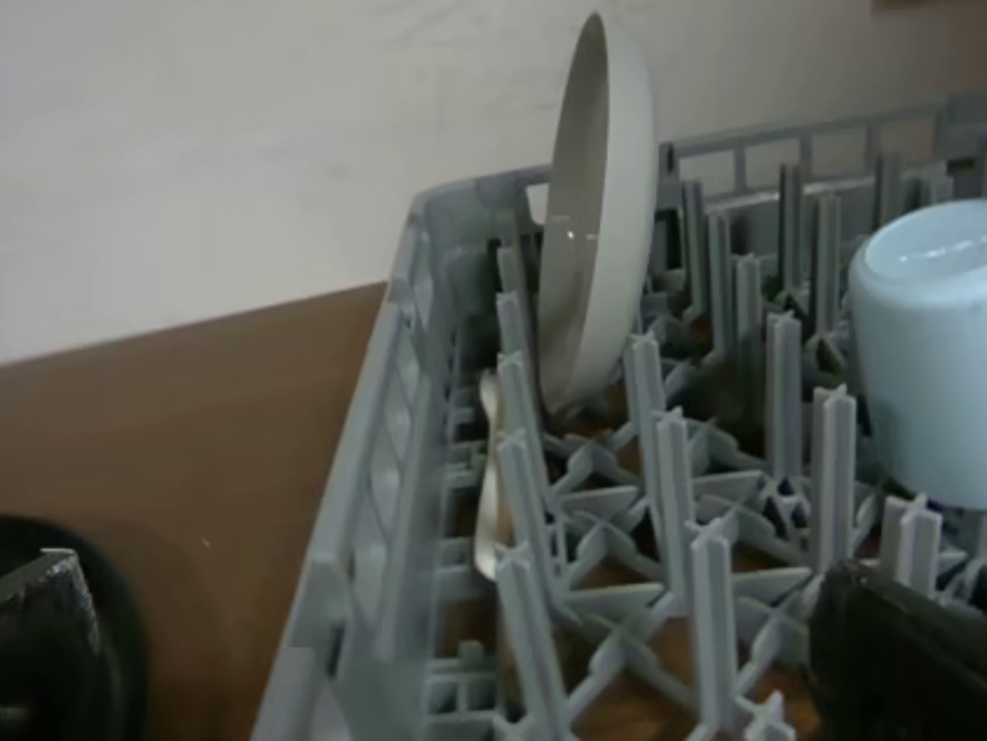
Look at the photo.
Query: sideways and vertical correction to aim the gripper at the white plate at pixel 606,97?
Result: Correction is 5.9 cm right and 2.6 cm up.
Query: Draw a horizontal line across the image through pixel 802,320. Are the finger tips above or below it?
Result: In the image, the finger tips are below pixel 802,320.
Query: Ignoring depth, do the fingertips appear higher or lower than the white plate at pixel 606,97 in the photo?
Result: In the photo, the fingertips appear lower than the white plate at pixel 606,97.
